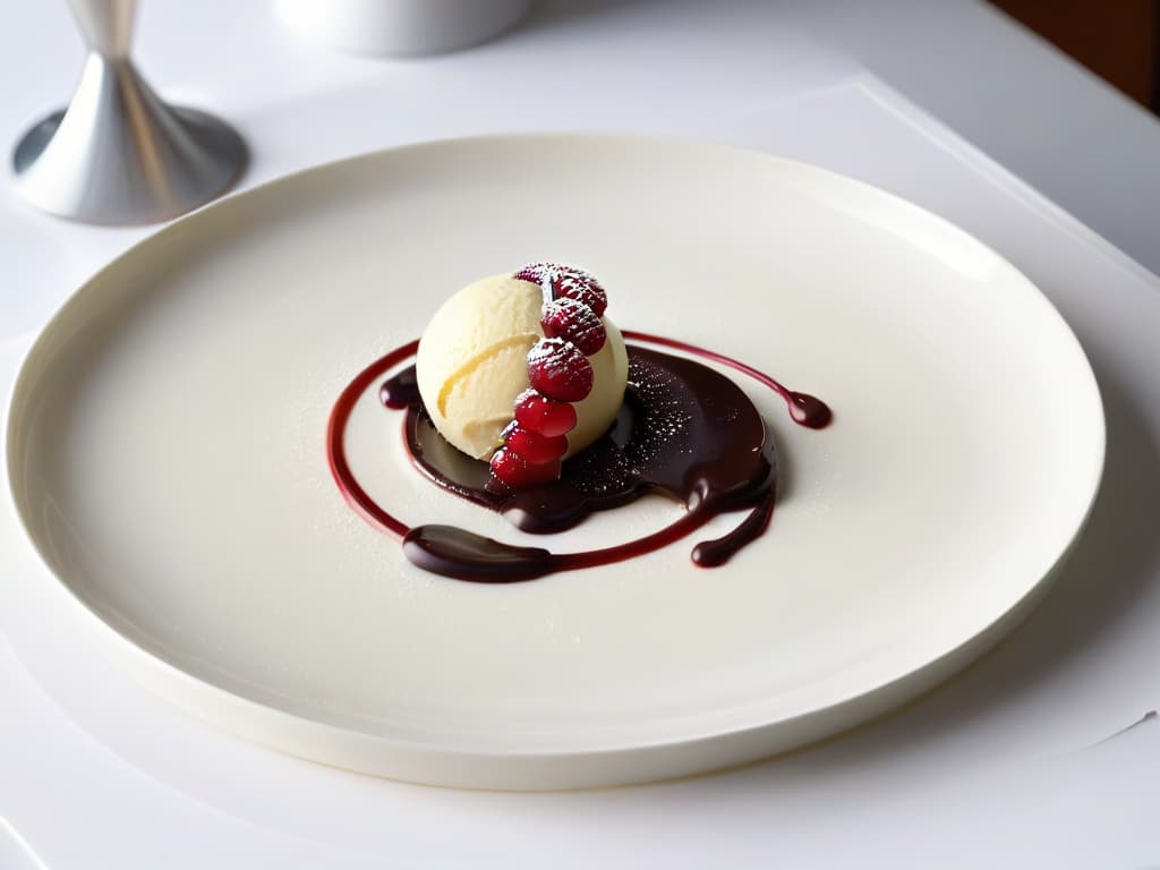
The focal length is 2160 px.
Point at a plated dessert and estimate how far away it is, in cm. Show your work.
Position in the image: (564, 427)
Edge pixels: (338, 406), (821, 427)
Size in the image = √((821 - 338)² + (427 - 406)²) = 483 px
Actual size ≈ 12.1 cm
Distance = focal length × actual size / size in the image = 2160 × 12.1 / 483 = 54.1 cm
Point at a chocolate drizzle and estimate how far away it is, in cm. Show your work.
Position in the image: (616, 471)
Edge pixels: (348, 499), (828, 419)
Size in the image = √((828 - 348)² + (499 - 419)²) = 487 px
Actual size ≈ 12.0 cm
Distance = focal length × actual size / size in the image = 2160 × 12.0 / 487 = 53.2 cm
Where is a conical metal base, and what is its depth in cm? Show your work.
Position in the image: (125, 152)
Edge pixels: (15, 152), (245, 154)
Size in the image = √((245 - 15)² + (154 - 152)²) = 230 px
Actual size ≈ 7.0 cm
Distance = focal length × actual size / size in the image = 2160 × 7.0 / 230 = 65.7 cm
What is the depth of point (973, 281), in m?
0.58
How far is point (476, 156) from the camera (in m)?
0.63
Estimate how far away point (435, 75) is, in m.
0.73
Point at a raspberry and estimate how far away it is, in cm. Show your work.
Position in the image: (566, 284)
Edge pixels: (522, 269), (607, 299)
Size in the image = √((607 - 522)² + (299 - 269)²) = 90 px
Actual size ≈ 2.2 cm
Distance = focal length × actual size / size in the image = 2160 × 2.2 / 90 = 52.8 cm
